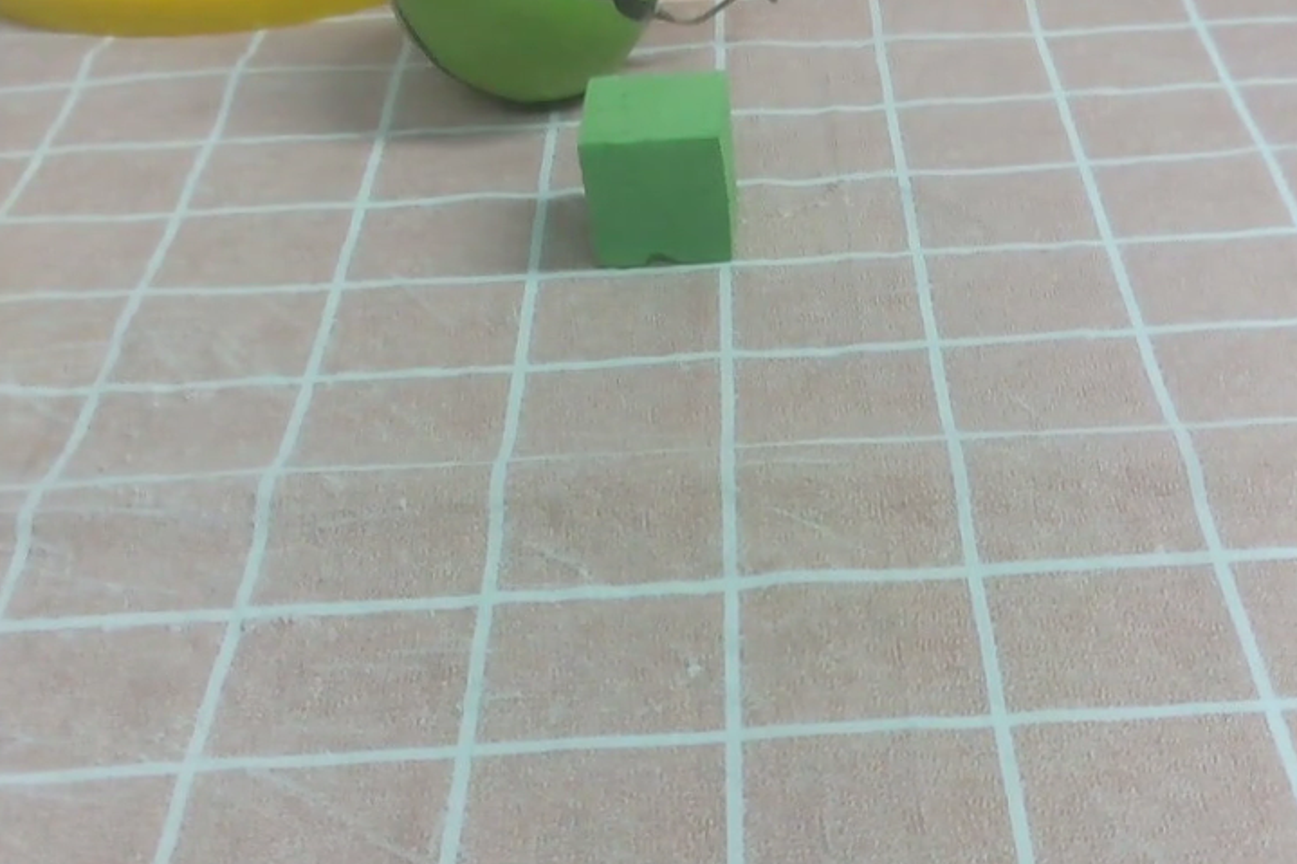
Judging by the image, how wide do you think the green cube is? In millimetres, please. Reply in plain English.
Best guess: 35 mm.
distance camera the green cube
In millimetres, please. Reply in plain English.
Its depth is about 388 mm.
